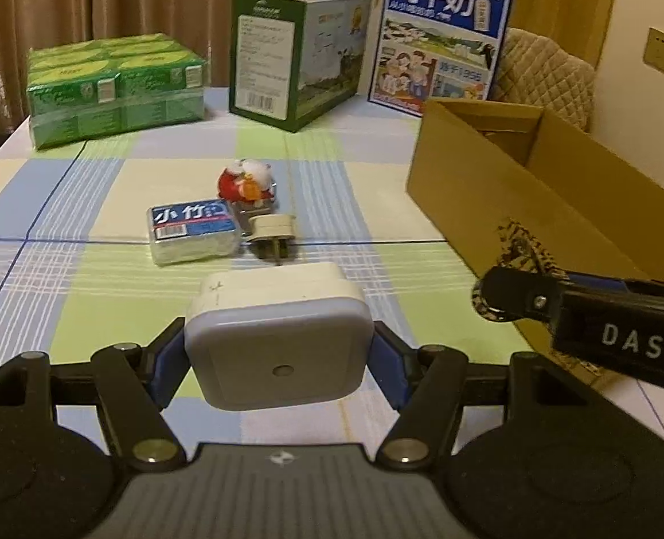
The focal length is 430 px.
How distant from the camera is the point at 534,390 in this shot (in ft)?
0.266

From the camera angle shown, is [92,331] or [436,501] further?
[92,331]

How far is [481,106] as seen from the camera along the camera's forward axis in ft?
1.587

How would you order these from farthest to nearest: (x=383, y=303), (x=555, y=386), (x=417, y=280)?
(x=417, y=280), (x=383, y=303), (x=555, y=386)

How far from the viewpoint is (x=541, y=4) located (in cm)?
73.9

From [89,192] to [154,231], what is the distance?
14.8 cm

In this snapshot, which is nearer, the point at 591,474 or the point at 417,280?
the point at 591,474

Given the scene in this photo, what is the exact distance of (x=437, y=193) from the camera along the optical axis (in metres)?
0.474

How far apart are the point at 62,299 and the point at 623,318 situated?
381 millimetres

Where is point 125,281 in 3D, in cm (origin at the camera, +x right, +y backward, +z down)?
(-18.2, -34.9, 1.4)

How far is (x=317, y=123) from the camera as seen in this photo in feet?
2.188

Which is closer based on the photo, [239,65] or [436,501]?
[436,501]

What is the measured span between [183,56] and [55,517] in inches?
25.88

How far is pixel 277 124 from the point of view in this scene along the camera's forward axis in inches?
24.56

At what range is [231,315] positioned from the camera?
0.125 metres

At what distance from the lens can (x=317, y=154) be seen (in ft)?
1.913

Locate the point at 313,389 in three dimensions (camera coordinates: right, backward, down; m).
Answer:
(-0.006, -0.147, 0.042)

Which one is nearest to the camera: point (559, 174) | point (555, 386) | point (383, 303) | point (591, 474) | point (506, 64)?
point (591, 474)

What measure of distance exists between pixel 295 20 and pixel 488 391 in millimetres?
562

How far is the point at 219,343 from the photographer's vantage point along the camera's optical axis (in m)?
0.125

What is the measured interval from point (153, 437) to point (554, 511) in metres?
0.064

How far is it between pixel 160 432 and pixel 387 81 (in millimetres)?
788

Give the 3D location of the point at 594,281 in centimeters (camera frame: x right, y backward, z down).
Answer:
(13.0, -18.3, 0.9)
